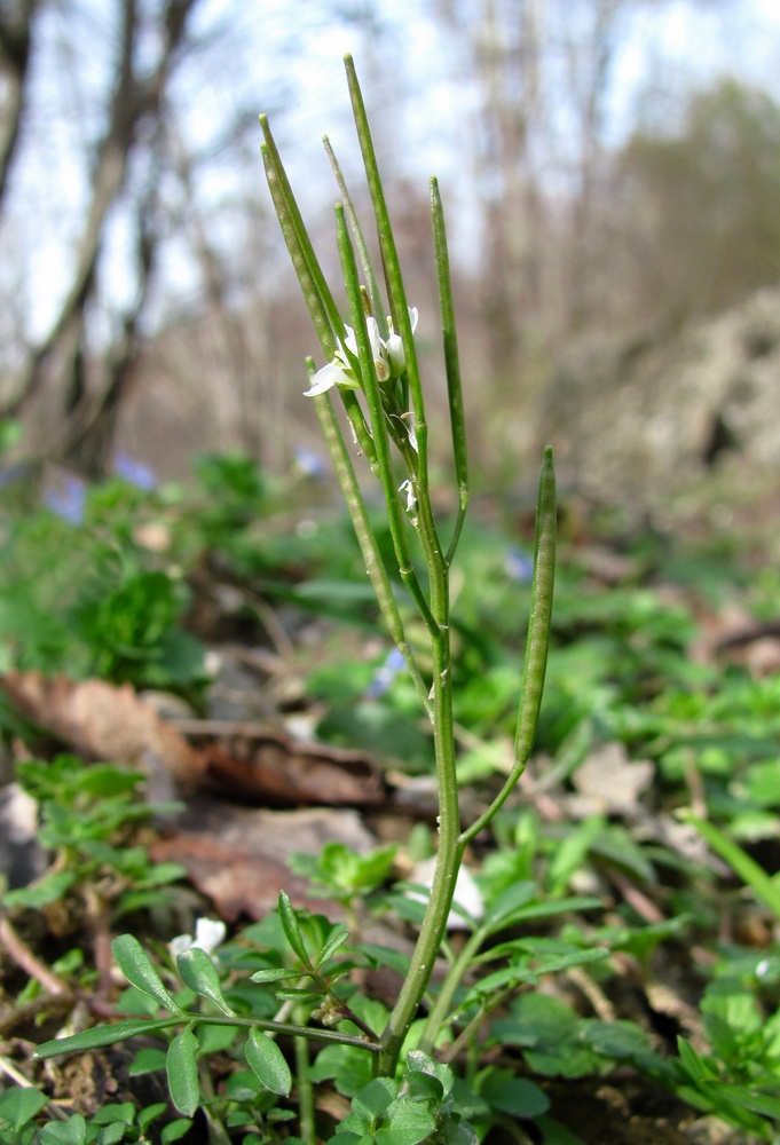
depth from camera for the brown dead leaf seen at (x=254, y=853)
140 millimetres
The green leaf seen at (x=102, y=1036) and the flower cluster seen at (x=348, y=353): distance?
47 millimetres
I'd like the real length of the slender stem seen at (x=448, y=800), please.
40 millimetres
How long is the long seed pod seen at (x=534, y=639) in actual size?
27 millimetres
